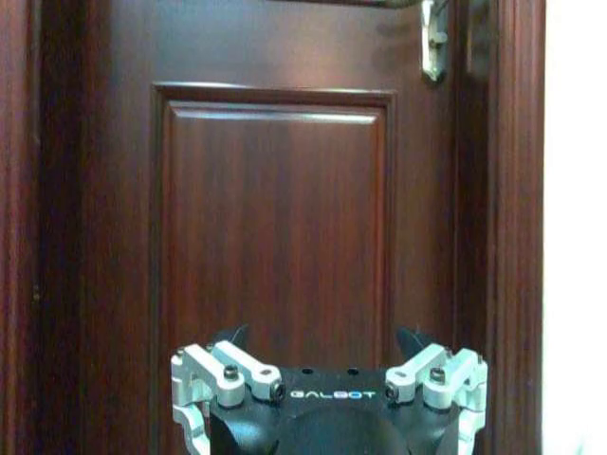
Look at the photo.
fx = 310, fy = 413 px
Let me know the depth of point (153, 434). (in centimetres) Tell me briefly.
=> Looking through the camera, point (153, 434) is about 57.5 cm away.
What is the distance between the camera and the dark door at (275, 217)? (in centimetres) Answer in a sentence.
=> The distance between the lens and the dark door at (275, 217) is 58.5 cm.
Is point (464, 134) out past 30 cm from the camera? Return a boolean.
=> True
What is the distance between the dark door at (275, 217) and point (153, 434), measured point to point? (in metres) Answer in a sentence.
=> Taking depth into account, the dark door at (275, 217) and point (153, 434) are 0.381 m apart.
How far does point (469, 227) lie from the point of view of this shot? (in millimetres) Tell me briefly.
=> Point (469, 227) has a depth from the camera of 545 mm.
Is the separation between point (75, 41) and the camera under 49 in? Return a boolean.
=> True
